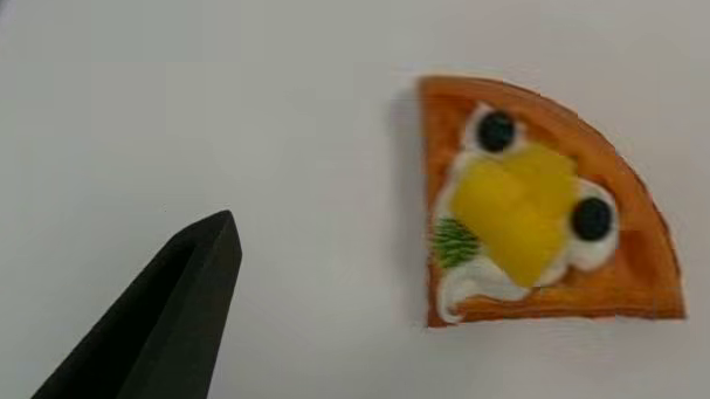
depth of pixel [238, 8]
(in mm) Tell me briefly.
Looking through the camera, pixel [238, 8] is about 311 millimetres away.
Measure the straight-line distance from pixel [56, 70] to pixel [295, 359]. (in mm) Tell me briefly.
Pixel [56, 70] and pixel [295, 359] are 155 millimetres apart.
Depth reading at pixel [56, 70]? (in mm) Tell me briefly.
Pixel [56, 70] lies at roughly 338 millimetres from the camera.
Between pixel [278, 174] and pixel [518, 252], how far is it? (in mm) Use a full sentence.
The real-world distance between pixel [518, 252] and pixel [278, 174] is approximately 119 millimetres.
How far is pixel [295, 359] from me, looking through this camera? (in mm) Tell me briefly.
The camera's distance to pixel [295, 359] comes out to 302 millimetres.
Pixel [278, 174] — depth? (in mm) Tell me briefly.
By my estimate, pixel [278, 174] is 305 millimetres from the camera.
